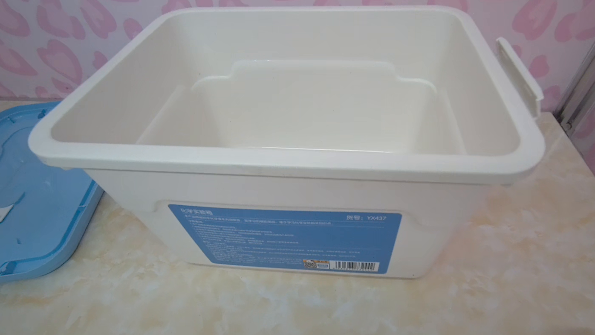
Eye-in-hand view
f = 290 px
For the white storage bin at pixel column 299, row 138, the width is 31.2 cm.
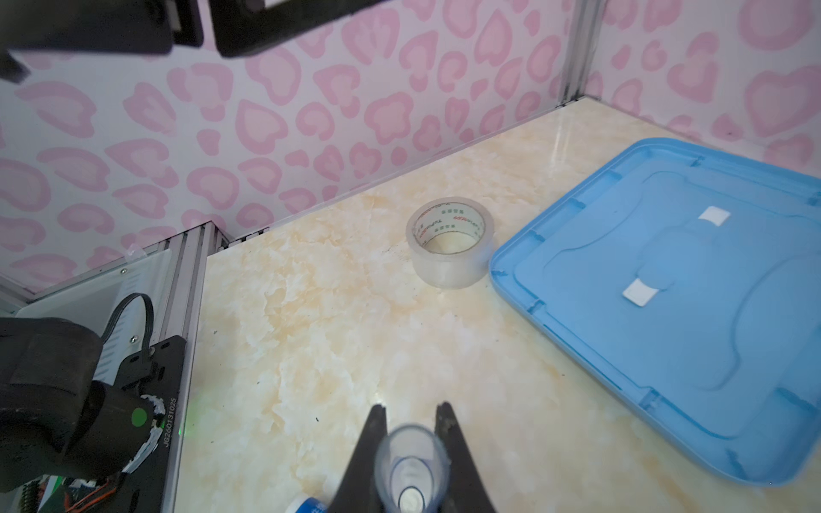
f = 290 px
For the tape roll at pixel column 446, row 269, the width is 9.0 cm.
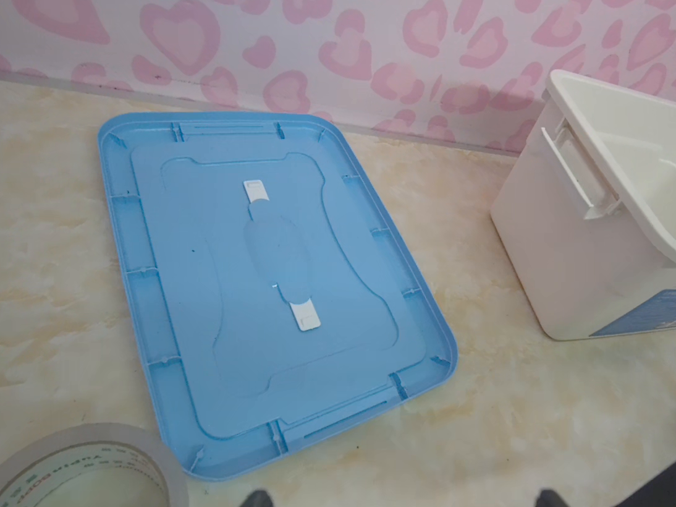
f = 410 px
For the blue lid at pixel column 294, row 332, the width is 25.3 cm.
